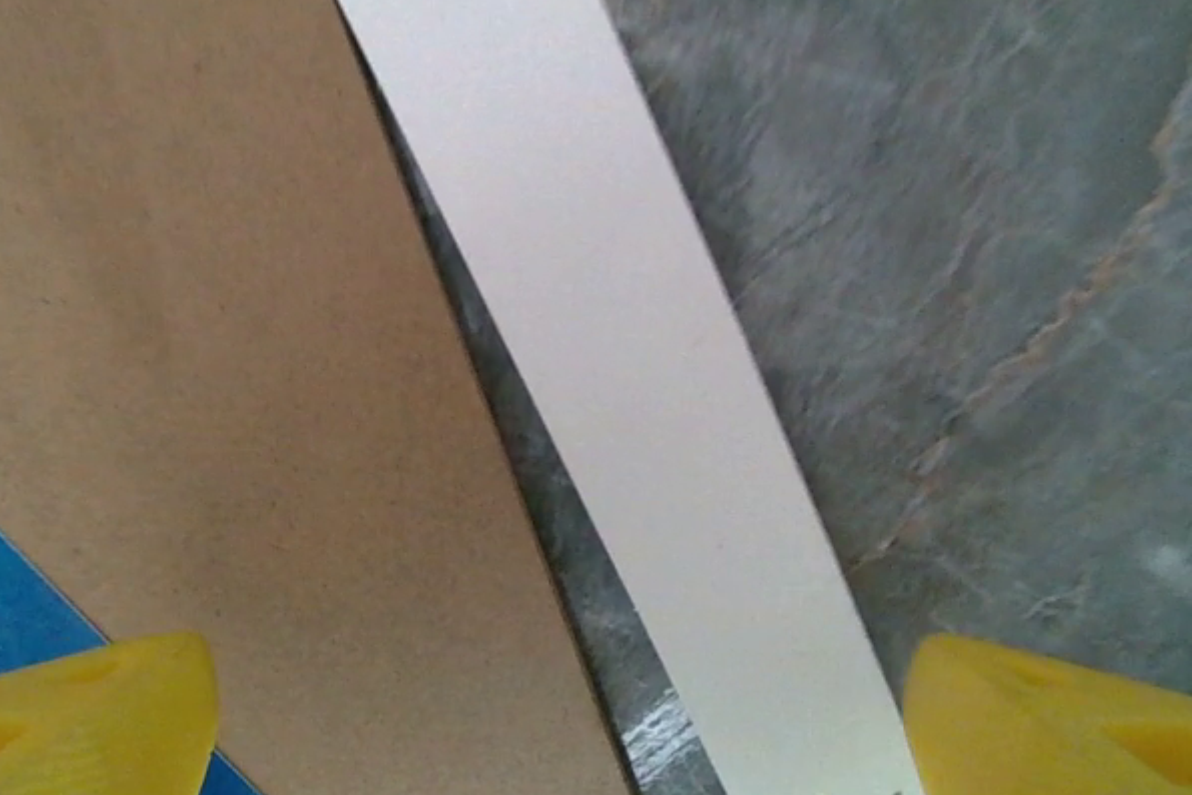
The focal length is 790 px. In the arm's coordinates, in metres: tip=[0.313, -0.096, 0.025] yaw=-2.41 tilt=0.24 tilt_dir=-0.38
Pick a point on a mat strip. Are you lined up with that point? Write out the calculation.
Mat strip: pixel (612, 365)
Spot straight below the gripper: (568, 639)
Offset right in the image ≈ 0.005 m
Offset up in the image ≈ 0.036 m
Image right, in the arm's axes = (cos(yaw), sin(yaw)) = (cos(-2.41), sin(-2.41)) = (-0.744, -0.668)
Image up, in the arm's axes = (-sin(yaw), cos(yaw)) = (0.668, -0.744)
Move = offset right × image right + offset up × image up = 0.005 × (-0.744, -0.668) + 0.036 × (0.668, -0.744) = (0.020, -0.030) m
Goal = tip + move = (0.313, -0.096) + (0.020, -0.030) = (0.333, -0.126) m
Length of the move = √(0.020² + (-0.030)²) = 0.036 m
Lined up (within 0.02 m)? 0.036 ≥ 0.02, so no
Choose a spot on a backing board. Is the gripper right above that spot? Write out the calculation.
Backing board: pixel (173, 305)
Spot straight below the gripper: (568, 639)
Offset right in the image ≈ -0.048 m
Offset up in the image ≈ 0.043 m
Image right, in the arm's axes = (cos(yaw), sin(yaw)) = (cos(-2.41), sin(-2.41)) = (-0.744, -0.668)
Image up, in the arm's axes = (-sin(yaw), cos(yaw)) = (0.668, -0.744)
Move = offset right × image right + offset up × image up = -0.048 × (-0.744, -0.668) + 0.043 × (0.668, -0.744) = (0.064, 0.000) m
Goal = tip + move = (0.313, -0.096) + (0.064, 0.000) = (0.377, -0.096) m
Length of the move = √(0.064² + 0.000²) = 0.064 m
Lined up (within 0.02 m)? 0.064 ≥ 0.02, so no
